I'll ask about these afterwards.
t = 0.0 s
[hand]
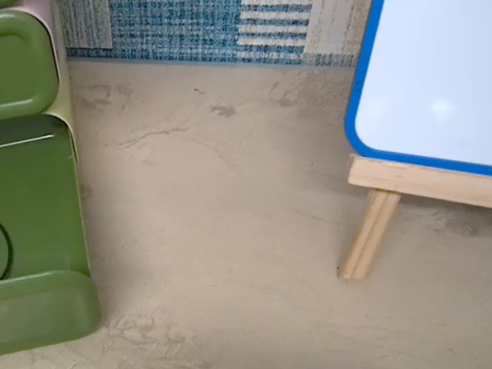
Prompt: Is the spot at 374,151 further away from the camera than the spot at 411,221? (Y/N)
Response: N

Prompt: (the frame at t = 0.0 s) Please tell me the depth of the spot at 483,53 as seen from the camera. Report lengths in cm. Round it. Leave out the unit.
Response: 28

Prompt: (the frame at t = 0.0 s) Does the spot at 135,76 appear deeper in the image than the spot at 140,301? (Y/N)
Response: Y

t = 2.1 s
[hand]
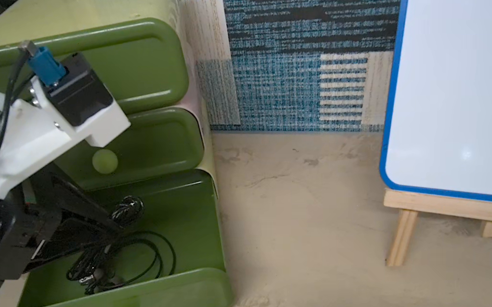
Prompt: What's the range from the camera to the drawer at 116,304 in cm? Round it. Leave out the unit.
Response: 28

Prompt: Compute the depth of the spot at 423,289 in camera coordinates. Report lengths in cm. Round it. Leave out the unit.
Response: 30

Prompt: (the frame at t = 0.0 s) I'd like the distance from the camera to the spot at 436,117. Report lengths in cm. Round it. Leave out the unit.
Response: 29

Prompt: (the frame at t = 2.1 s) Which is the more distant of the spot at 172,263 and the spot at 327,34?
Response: spot at 327,34

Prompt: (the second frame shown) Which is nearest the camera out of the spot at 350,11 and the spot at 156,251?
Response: spot at 156,251

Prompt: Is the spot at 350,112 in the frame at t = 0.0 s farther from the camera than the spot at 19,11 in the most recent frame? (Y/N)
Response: N

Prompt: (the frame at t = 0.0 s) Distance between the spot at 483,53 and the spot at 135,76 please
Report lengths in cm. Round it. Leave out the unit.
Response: 31

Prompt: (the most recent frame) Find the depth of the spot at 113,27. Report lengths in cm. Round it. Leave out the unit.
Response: 29

